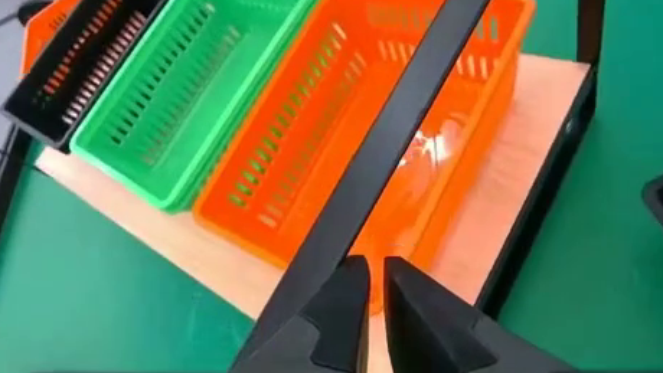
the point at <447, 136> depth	261 millimeters
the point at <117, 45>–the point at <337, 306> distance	415 millimeters
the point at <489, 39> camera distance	234 millimeters
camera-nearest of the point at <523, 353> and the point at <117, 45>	the point at <523, 353>
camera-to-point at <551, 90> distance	247 millimeters
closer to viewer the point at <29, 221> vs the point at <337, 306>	the point at <337, 306>
